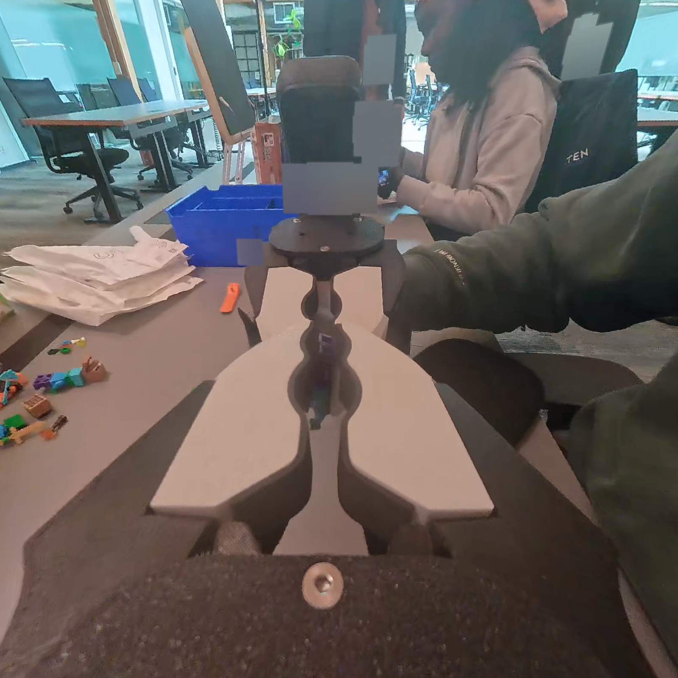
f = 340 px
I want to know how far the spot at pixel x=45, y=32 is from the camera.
The depth is 171.4 inches.
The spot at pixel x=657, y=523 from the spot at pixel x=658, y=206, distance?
9.1 inches
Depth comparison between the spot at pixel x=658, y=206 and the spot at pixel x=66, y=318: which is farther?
It would be the spot at pixel x=66, y=318.
